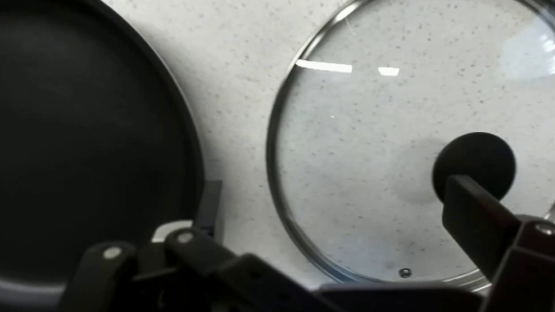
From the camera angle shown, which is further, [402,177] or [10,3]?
[402,177]

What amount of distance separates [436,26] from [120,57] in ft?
0.785

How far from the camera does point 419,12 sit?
31.7 cm

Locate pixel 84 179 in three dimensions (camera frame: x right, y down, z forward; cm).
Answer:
(-15.4, 1.9, 32.2)

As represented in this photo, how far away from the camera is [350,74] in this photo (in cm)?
32.5

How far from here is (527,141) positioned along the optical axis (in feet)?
1.173

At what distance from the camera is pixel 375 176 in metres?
0.352

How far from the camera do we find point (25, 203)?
32.1 centimetres

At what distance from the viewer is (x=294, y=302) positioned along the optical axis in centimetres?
8.2

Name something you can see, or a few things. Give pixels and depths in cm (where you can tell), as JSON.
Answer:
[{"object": "glass lid", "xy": [377, 147]}, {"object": "black frying pan", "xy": [33, 119], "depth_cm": 30.4}]

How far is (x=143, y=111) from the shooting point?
308 mm

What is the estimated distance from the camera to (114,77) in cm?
30.0

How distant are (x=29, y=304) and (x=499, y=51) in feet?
1.413

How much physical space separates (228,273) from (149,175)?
250 mm

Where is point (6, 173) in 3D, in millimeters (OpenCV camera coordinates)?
(-213, 14, 313)

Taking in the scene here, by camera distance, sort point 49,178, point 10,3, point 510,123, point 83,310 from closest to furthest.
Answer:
1. point 83,310
2. point 10,3
3. point 49,178
4. point 510,123

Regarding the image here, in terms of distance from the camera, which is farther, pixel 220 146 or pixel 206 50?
pixel 220 146

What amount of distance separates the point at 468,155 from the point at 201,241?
0.739ft
